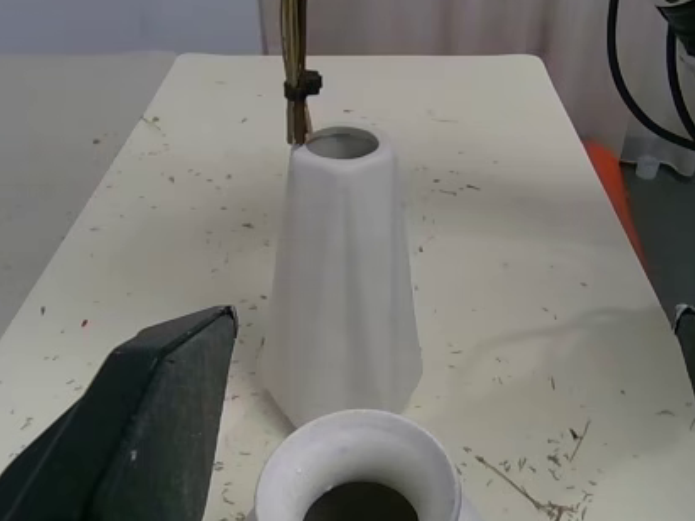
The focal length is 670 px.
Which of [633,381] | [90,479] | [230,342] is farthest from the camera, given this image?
[633,381]

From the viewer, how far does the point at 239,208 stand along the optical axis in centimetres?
48.4

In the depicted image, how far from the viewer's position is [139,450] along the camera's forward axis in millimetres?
69

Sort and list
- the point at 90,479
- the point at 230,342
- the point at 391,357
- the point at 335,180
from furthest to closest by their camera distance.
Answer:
the point at 391,357 > the point at 335,180 > the point at 230,342 > the point at 90,479

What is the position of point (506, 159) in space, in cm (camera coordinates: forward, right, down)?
(53.7, 12.8, -8.1)

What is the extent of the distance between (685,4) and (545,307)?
0.575ft

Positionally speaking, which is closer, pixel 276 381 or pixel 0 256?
pixel 276 381

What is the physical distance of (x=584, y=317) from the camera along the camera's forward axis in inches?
15.02

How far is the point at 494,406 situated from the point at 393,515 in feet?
0.60

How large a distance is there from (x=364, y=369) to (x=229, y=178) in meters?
0.27

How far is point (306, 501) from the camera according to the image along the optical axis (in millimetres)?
156

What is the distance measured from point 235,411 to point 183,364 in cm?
25.6

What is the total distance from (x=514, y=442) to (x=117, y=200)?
33.3cm

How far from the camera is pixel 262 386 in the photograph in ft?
1.12

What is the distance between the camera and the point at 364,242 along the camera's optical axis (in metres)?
0.26

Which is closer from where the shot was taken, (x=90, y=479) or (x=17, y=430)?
(x=90, y=479)

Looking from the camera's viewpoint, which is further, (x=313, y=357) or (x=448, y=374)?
(x=448, y=374)

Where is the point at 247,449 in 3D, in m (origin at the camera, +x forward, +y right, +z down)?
(0.312, -0.046, 0.088)

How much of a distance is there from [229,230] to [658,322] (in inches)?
10.99

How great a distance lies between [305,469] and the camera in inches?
6.15

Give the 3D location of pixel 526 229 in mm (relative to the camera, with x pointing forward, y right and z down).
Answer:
(455, 123, -21)

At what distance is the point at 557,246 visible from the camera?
0.44m

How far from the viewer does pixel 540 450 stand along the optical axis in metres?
0.31
